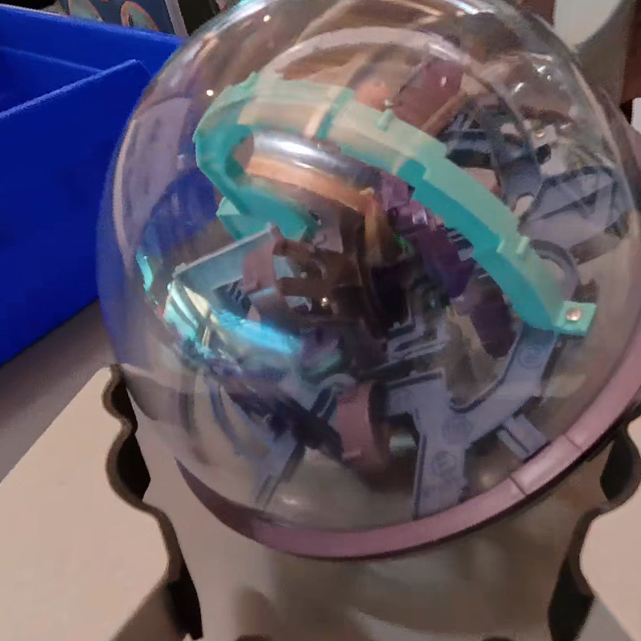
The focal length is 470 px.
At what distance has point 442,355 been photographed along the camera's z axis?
0.314ft

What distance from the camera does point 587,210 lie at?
0.100 m

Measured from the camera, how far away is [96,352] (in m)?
0.275

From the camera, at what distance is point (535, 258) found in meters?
0.095

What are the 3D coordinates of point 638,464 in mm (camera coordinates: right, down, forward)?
(61, 28, 80)

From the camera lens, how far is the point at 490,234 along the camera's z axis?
0.094 metres

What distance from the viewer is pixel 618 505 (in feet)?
0.238

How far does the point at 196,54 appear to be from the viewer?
0.124m

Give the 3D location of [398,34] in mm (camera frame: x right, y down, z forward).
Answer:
(18, -59, 111)

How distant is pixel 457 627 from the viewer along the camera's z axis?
0.468 feet

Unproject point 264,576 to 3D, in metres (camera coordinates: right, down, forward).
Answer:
(-0.020, 0.097, 0.168)

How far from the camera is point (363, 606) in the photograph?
15.3cm
